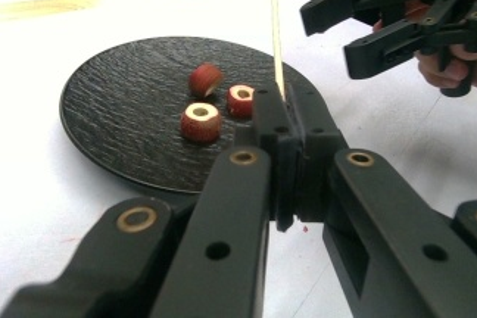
Prompt: Before I pick it up, is the red cored fruit at [200, 122] wider than 4 centimeters? Answer yes or no.
Response: No.

